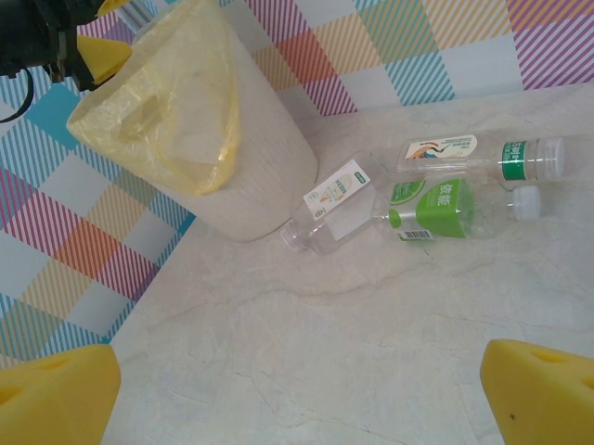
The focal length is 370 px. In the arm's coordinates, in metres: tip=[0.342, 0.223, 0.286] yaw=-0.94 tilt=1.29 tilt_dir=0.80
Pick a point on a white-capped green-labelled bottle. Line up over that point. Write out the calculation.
White-capped green-labelled bottle: at (531, 159)
Where the gripper would land: below the picture
Gap right in the picture: about 0.133 m
Gap up in the picture: about 0.251 m
Picture right, in the arm's axes = (cos(yaw), sin(yaw)) = (cos(-0.94), sin(-0.94)) = (0.590, -0.808)
Picture up, in the arm's axes = (-sin(yaw), cos(yaw)) = (0.808, 0.590)
Move = gap right * picture right + gap up * picture up = 0.133 * (0.590, -0.808) + 0.251 * (0.808, 0.590) = (0.281, 0.041) m
Target = tip + move = (0.342, 0.223) + (0.281, 0.041) = (0.623, 0.264) m
Distance to move = sqrt(0.281^2 + 0.041^2) = 0.284 m
Lined up before moving (within 0.02 m)? 0.284 >= 0.02, so no
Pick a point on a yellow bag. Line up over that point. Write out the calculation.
Yellow bag: at (163, 120)
Where the gripper would land: below the picture
Gap right in the picture: about -0.185 m
Gap up in the picture: about 0.333 m
Picture right, in the arm's axes = (cos(yaw), sin(yaw)) = (cos(-0.94), sin(-0.94)) = (0.590, -0.808)
Picture up, in the arm's axes = (-sin(yaw), cos(yaw)) = (0.808, 0.590)
Move = gap right * picture right + gap up * picture up = -0.185 * (0.590, -0.808) + 0.333 * (0.808, 0.590) = (0.160, 0.346) m
Target = tip + move = (0.342, 0.223) + (0.160, 0.346) = (0.502, 0.569) m
Distance to move = sqrt(0.160^2 + 0.346^2) = 0.381 m
Lined up before moving (within 0.02 m)? 0.381 >= 0.02, so no
